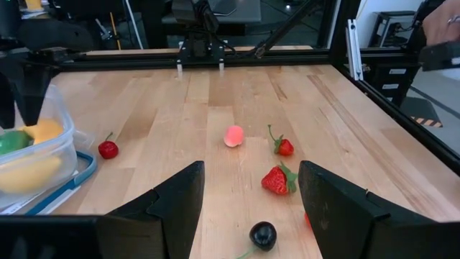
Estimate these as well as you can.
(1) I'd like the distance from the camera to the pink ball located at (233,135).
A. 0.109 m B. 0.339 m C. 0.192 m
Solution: B.
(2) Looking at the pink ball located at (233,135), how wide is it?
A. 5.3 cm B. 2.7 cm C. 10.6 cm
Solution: B.
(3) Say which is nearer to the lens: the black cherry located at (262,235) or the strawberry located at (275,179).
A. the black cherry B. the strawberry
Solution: A.
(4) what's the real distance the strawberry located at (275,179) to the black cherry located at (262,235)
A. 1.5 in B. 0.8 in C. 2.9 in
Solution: C.
